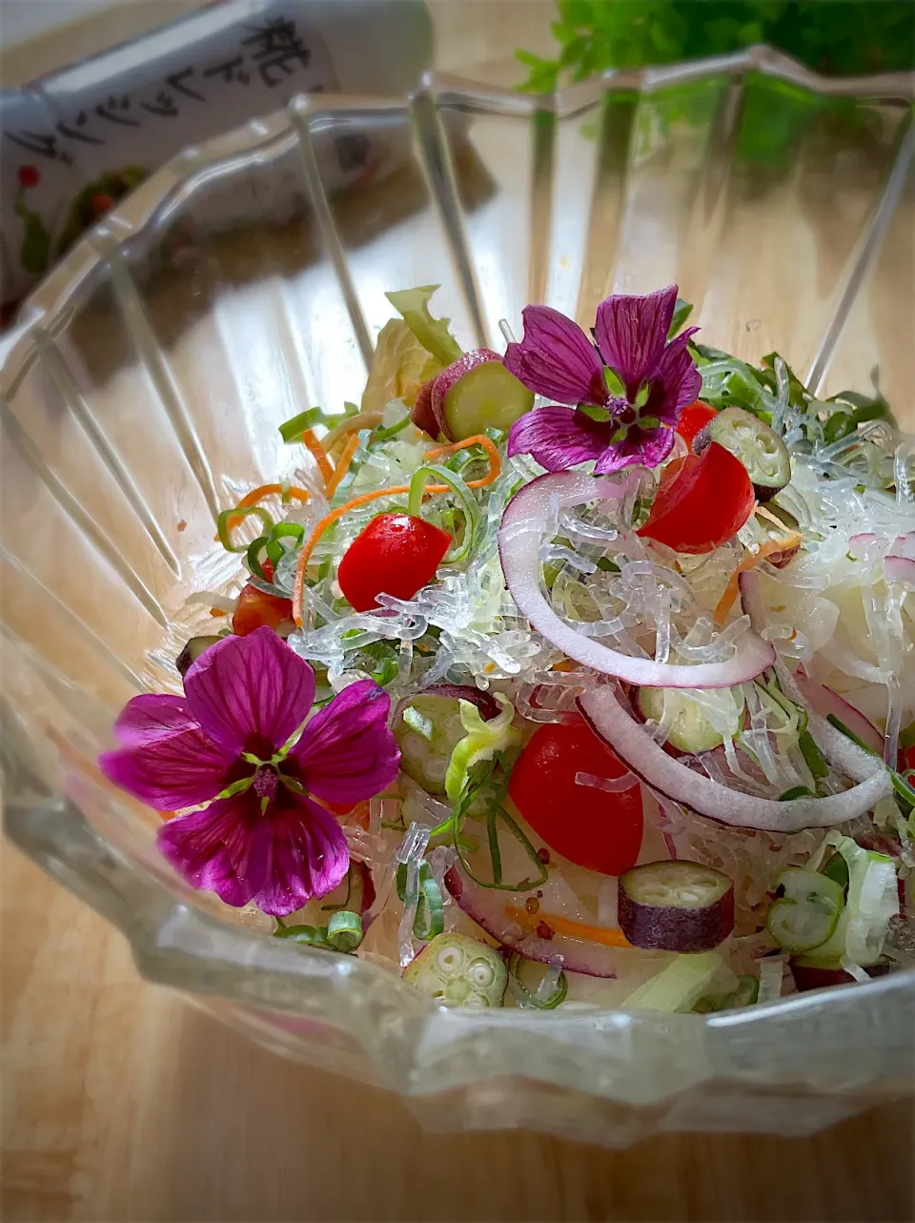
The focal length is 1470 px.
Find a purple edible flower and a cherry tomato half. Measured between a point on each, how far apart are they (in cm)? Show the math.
Purple edible flower: pixel (254, 770), depth ≈ 21.8 cm
Cherry tomato half: pixel (575, 804), depth ≈ 22.3 cm
Offset across the image ≈ 4.9 cm
Depth offset = 22.3 − 21.8 = 0.5 cm
Straight-line distance = √(offset across the image² + depth offset²) = √(4.9² + 0.5²) = 4.9 cm
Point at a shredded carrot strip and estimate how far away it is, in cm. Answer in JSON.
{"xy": [388, 492], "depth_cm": 25.1}
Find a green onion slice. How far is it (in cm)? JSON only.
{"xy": [462, 499], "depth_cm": 24.7}
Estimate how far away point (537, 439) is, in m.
0.23
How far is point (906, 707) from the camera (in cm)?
23.5
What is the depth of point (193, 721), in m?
0.22
